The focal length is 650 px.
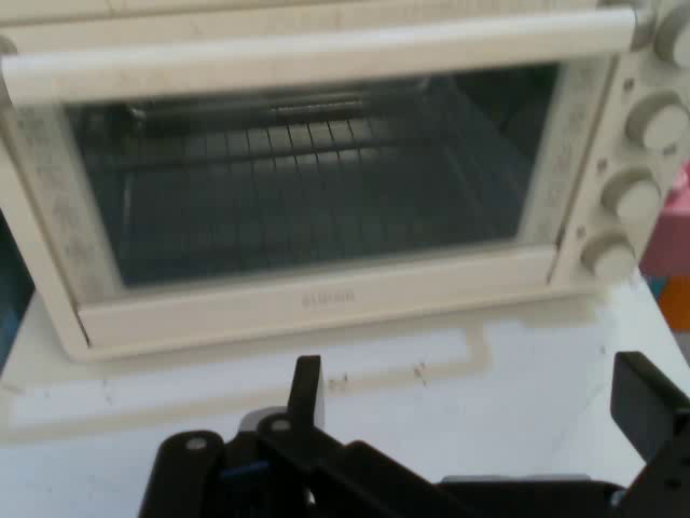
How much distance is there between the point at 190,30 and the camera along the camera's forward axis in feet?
1.133

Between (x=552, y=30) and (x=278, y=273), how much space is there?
23.5cm

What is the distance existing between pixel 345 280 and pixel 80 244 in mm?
177

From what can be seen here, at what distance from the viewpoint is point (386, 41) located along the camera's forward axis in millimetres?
334

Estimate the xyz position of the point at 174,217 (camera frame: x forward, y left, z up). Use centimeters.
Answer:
(42.9, 11.2, 2.7)

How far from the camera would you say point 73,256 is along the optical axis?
422 mm

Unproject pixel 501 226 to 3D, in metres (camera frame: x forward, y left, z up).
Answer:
(0.482, -0.115, 0.024)

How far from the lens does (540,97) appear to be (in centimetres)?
41.7

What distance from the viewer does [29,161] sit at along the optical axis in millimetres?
375

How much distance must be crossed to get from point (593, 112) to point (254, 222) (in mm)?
231

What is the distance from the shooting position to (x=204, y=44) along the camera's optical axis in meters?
0.328

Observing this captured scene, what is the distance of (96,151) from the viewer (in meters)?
0.387

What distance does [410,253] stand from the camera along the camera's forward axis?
0.490 meters

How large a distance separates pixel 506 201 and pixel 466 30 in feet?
0.530

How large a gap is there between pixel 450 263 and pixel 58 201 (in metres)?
0.264

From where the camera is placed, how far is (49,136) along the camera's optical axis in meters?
0.369

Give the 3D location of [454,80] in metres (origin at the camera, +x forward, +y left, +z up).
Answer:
(0.413, -0.069, 0.112)

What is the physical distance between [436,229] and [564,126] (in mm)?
112
